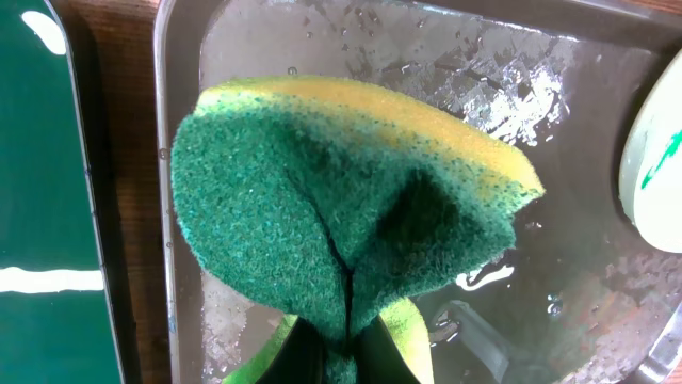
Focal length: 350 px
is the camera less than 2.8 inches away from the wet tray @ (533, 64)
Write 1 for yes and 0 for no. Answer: 0
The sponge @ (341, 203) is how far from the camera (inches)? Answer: 2.8
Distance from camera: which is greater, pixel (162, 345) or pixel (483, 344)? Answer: pixel (483, 344)
